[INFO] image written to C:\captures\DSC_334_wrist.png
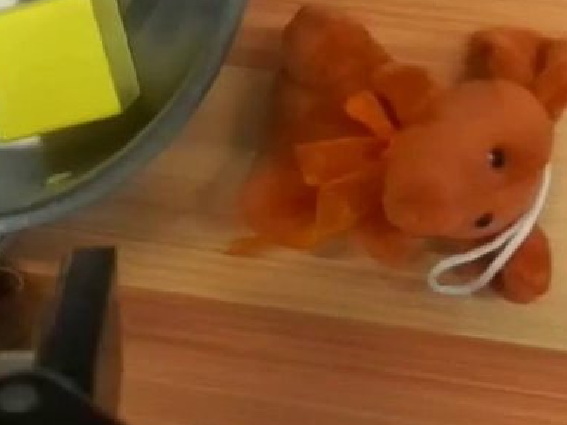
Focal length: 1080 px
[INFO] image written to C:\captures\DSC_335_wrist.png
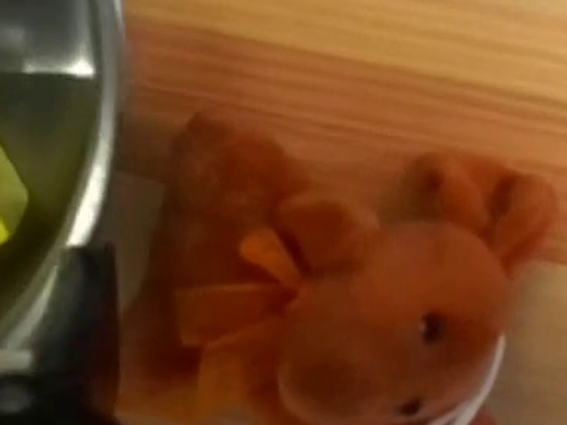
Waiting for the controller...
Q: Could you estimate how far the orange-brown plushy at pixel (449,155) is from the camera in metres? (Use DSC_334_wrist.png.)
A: 0.249 meters
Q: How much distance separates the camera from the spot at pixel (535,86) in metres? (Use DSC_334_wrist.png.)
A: 0.265 meters
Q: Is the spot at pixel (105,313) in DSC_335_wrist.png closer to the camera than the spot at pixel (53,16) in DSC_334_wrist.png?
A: yes
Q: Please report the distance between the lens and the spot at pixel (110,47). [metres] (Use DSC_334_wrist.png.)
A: 0.252 meters
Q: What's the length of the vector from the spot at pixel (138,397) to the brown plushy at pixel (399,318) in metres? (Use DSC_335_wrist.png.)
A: 0.062 meters
